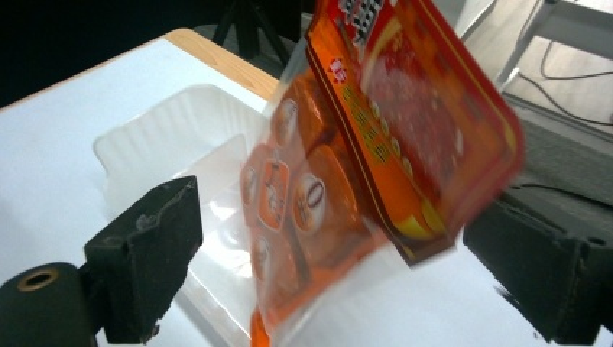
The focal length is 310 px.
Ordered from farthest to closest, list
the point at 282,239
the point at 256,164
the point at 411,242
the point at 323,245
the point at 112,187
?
the point at 112,187
the point at 256,164
the point at 282,239
the point at 323,245
the point at 411,242

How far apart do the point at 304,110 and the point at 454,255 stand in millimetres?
216

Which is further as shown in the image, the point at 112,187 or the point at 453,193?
the point at 112,187

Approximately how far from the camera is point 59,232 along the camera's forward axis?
1.039ft

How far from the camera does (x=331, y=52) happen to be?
0.195 m

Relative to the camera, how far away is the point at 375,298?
28.1cm

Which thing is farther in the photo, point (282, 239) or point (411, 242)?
point (282, 239)

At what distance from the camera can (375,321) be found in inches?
10.63

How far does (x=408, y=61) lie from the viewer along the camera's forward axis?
0.123 m

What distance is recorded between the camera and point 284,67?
153.9cm

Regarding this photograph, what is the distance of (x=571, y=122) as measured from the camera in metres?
1.345

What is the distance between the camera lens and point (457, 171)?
0.095m

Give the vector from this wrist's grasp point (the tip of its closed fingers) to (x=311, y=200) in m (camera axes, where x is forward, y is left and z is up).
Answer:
(0.077, 0.005, -0.007)

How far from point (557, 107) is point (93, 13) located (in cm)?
192.7

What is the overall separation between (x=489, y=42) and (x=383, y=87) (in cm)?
195.8

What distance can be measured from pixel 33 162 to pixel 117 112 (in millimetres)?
112

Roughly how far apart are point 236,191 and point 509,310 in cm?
28.7

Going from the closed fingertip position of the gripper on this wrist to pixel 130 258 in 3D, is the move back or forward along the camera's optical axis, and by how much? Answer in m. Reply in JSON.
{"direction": "back", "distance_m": 0.052}

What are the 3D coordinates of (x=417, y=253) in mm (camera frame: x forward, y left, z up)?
(132, -47, -33)

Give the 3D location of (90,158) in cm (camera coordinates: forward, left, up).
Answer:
(37.3, 25.7, 1.9)

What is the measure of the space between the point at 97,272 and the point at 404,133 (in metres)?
0.120

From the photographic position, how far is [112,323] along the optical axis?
63 mm

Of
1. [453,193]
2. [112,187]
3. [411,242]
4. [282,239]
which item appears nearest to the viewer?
[453,193]

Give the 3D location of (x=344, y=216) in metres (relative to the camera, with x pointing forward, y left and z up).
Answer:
(0.164, -0.021, -0.022)

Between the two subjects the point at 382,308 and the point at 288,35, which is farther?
the point at 288,35

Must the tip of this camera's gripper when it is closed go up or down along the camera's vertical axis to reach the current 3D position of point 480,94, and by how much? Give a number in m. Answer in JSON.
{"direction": "up", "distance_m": 0.031}

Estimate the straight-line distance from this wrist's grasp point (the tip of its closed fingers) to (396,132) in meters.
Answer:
0.052
